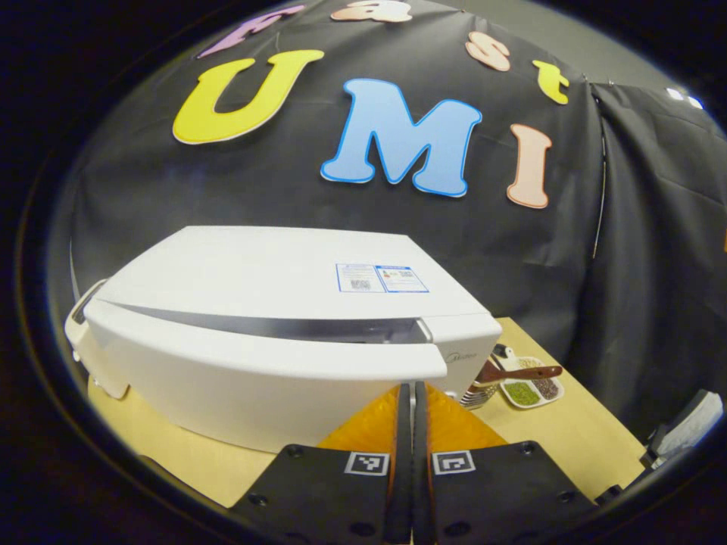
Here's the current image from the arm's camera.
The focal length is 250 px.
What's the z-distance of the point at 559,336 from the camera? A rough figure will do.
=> 0.68 m
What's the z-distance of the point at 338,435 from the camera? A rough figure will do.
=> 0.08 m
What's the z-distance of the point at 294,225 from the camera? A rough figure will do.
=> 0.53 m
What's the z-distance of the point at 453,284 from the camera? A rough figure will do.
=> 0.25 m
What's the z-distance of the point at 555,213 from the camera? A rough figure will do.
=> 0.59 m
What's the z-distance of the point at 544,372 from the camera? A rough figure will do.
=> 0.23 m
